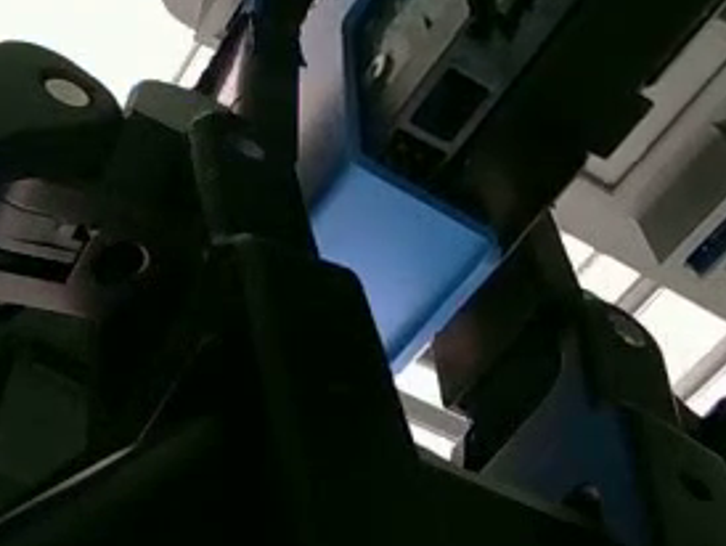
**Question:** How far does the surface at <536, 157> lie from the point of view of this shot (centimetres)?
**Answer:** about 11.8cm

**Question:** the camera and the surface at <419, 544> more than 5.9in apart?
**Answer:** no

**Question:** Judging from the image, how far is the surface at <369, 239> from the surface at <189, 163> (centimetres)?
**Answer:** about 2.2cm

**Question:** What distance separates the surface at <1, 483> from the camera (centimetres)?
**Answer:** about 134.7cm

